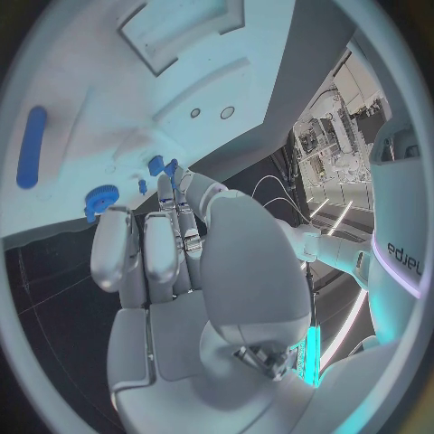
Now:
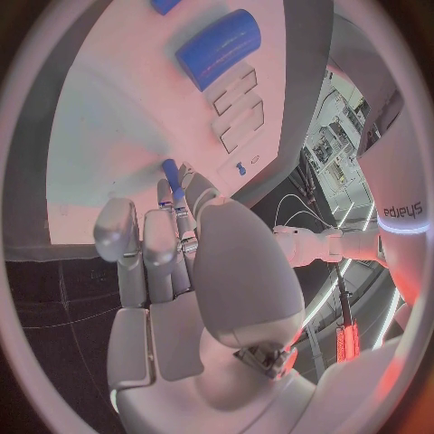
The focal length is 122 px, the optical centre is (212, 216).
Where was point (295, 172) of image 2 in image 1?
[278, 152]
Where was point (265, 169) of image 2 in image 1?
[245, 137]
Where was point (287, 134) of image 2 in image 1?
[283, 96]
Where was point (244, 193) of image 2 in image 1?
[214, 164]
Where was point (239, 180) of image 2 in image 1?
[203, 144]
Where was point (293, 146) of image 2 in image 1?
[286, 119]
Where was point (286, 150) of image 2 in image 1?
[276, 121]
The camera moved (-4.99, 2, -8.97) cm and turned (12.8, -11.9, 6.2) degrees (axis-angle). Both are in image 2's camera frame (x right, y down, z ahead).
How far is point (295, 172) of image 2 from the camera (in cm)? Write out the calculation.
Same point in image 1: (278, 152)
Lens distortion: too large to triangulate
Depth ≈ 67.8 cm
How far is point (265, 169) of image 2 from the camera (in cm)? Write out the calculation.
Same point in image 1: (245, 137)
Lens distortion: too large to triangulate
Depth ≈ 36.3 cm
